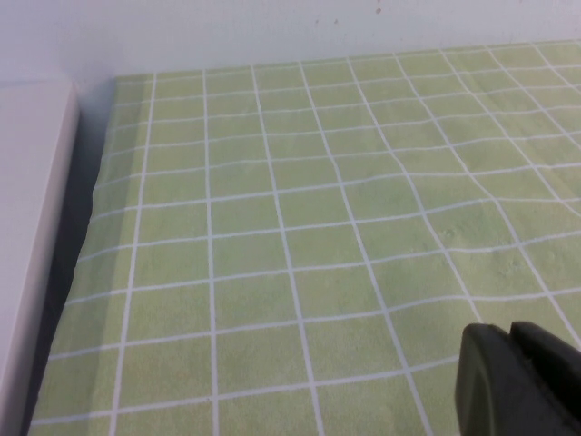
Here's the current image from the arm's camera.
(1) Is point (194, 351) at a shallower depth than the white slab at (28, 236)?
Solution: Yes
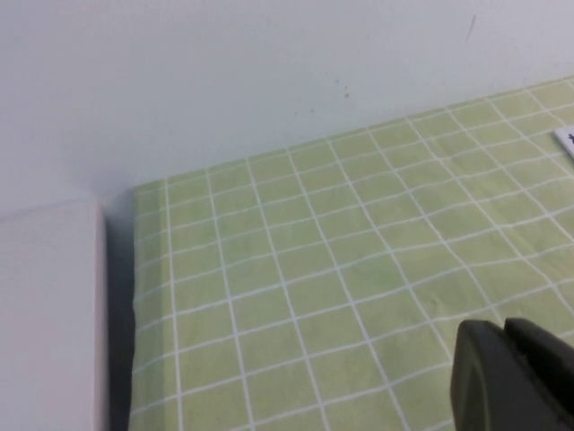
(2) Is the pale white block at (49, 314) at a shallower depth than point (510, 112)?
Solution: Yes
